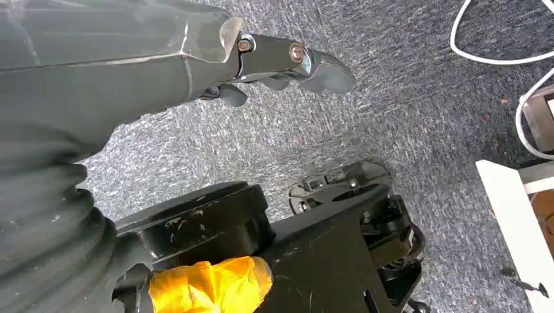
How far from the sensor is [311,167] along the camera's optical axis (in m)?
0.576

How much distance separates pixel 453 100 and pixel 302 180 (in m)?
0.309

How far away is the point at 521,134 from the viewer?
40.4 centimetres

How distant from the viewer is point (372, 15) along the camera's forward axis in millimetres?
497

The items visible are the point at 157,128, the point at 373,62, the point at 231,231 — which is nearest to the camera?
the point at 231,231

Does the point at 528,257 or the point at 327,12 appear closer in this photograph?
the point at 528,257

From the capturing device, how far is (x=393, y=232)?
0.196 metres

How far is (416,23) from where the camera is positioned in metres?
0.471

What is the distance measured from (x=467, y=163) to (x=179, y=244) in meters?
0.500

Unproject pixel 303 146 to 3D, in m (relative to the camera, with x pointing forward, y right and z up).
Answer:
(0.578, 0.046, 0.024)

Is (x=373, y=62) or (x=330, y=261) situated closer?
(x=330, y=261)

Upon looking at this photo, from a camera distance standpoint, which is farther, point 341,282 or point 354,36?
point 354,36

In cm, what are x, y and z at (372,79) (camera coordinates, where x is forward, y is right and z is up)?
(51.0, 16.7, 14.4)

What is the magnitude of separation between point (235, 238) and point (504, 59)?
513mm

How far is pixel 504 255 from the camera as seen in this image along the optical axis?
46.4 centimetres

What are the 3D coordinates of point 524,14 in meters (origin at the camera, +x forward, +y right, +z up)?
(0.415, 0.364, 0.215)

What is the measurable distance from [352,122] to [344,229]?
15.80 inches

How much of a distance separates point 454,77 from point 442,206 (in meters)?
0.222

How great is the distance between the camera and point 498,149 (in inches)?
17.58

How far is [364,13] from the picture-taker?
501 mm

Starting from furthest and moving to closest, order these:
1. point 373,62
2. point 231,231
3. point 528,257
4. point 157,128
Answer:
point 157,128, point 373,62, point 528,257, point 231,231

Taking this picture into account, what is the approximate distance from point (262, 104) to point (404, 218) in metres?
0.451

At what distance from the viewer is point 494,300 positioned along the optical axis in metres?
0.481
